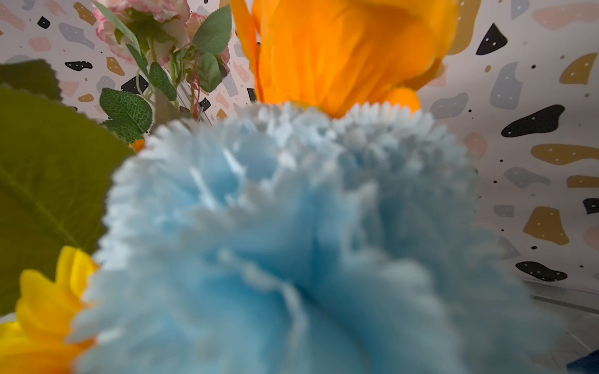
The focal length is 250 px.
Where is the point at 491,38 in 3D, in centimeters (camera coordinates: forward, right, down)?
(26.0, 19.0, -13.6)

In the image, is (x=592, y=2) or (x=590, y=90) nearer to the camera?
(x=592, y=2)

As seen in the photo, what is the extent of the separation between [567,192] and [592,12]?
0.539 ft

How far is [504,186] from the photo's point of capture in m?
0.32

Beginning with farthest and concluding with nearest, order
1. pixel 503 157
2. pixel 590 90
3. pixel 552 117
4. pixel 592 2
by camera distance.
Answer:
pixel 503 157, pixel 552 117, pixel 590 90, pixel 592 2

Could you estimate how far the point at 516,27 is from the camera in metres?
0.24

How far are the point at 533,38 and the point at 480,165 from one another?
13.3cm

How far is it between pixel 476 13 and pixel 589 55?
0.321ft

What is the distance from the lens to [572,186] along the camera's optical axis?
0.28 m

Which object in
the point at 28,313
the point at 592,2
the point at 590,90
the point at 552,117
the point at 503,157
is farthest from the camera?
the point at 503,157

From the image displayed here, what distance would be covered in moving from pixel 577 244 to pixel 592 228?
0.082ft

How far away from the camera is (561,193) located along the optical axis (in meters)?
0.29

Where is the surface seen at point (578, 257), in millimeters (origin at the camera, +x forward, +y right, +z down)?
(309, 337, 81)

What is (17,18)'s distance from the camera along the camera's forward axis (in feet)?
1.56

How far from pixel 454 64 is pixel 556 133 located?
0.12 meters

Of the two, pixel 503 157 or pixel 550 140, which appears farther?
pixel 503 157

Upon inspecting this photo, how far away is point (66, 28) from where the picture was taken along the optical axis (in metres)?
0.52

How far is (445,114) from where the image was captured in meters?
0.32

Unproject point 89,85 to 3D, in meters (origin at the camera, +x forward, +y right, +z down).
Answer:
(0.542, -0.450, -0.202)

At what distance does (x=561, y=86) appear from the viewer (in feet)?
0.81

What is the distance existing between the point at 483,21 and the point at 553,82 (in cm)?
8.5

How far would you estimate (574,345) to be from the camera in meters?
0.27

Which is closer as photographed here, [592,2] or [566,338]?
[592,2]
